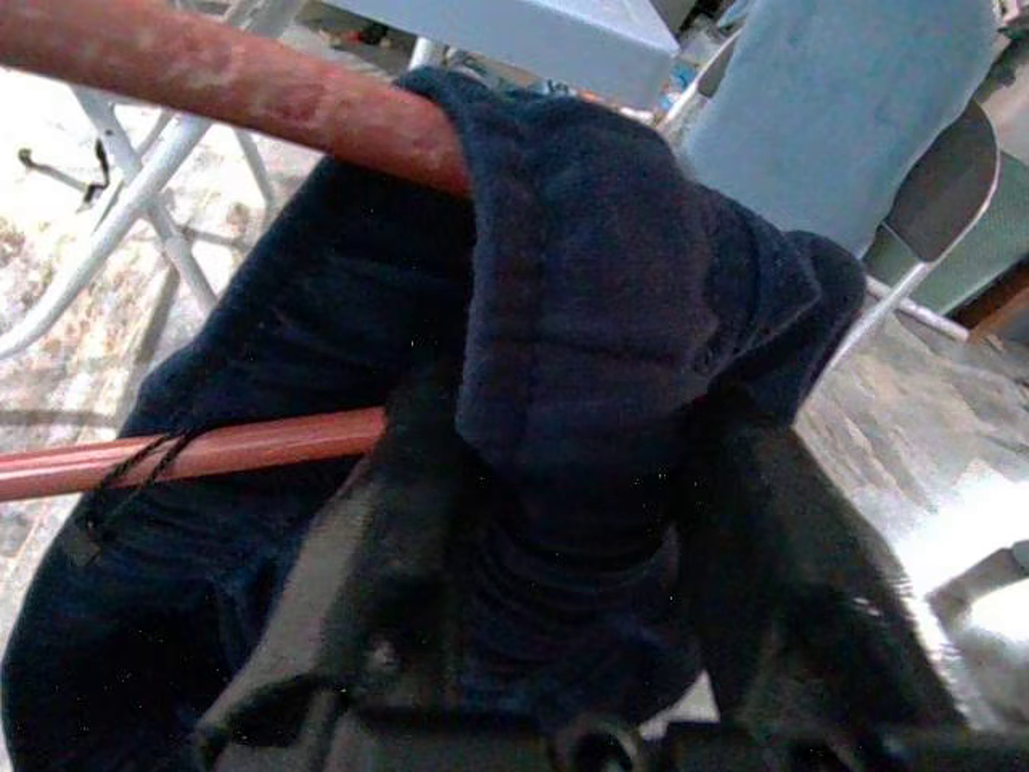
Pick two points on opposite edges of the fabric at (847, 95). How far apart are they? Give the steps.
Actual size ≈ 28.8 cm
Edge pixels: (738, 40), (932, 138)
Size in pixels = √((932 − 738)² + (138 − 40)²) = 217 px
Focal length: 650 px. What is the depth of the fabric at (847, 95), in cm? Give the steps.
Depth = focal length × actual size ÷ size in pixels = 650 × 28.8 ÷ 217 = 86.3 cm
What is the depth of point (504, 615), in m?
0.093
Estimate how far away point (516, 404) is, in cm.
6.8
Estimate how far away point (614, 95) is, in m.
0.454
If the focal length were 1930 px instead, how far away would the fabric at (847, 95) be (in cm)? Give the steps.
Depth = focal length × actual size ÷ size in pixels = 1930 × 28.8 ÷ 217 = 256.1 cm
